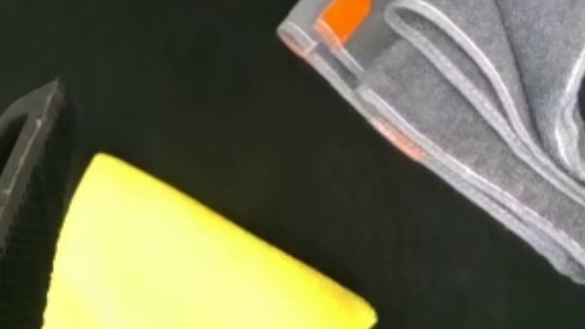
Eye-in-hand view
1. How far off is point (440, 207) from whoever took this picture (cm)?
32.5 cm
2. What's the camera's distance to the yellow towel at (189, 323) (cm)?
26.7 cm
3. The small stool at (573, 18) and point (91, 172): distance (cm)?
Not in view
